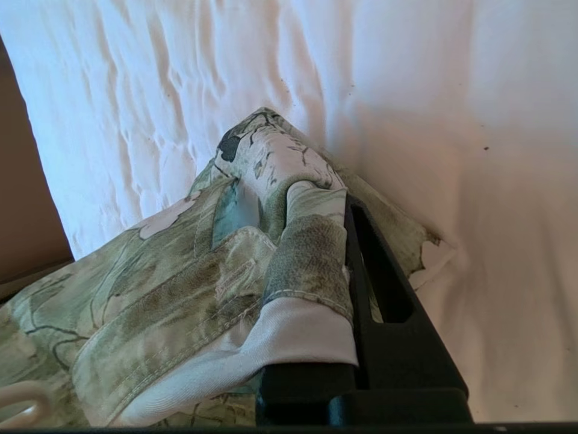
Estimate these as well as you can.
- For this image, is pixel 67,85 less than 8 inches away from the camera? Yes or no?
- No
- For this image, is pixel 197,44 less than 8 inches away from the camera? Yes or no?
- No
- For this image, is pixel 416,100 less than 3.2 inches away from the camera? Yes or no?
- No
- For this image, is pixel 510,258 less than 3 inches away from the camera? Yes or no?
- No
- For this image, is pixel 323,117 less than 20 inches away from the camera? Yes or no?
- Yes
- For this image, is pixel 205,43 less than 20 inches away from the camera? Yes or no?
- Yes
